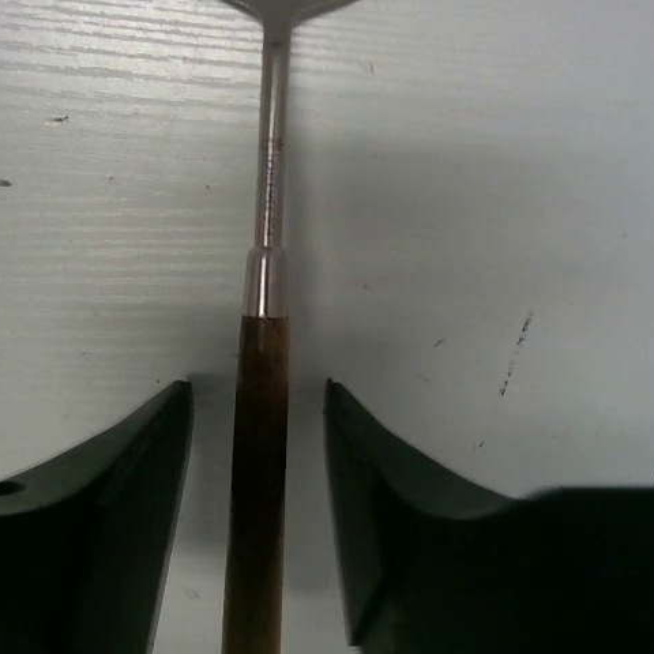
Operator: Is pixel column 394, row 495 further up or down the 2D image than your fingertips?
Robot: down
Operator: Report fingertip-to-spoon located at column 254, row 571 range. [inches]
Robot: ~1.9 inches
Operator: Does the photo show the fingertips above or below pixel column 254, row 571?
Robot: above
